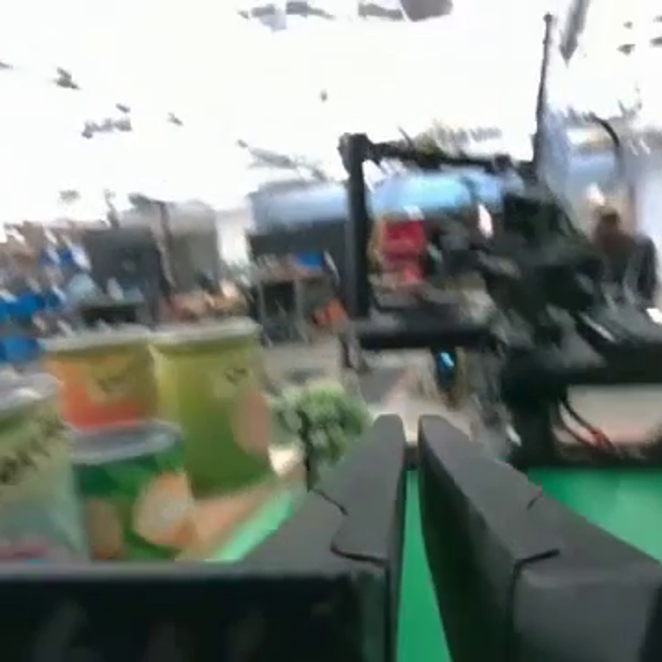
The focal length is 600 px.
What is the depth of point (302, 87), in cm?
504.3
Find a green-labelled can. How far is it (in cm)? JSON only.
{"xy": [210, 370], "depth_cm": 35.2}
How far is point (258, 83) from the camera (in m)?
5.049
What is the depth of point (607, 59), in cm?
452.8
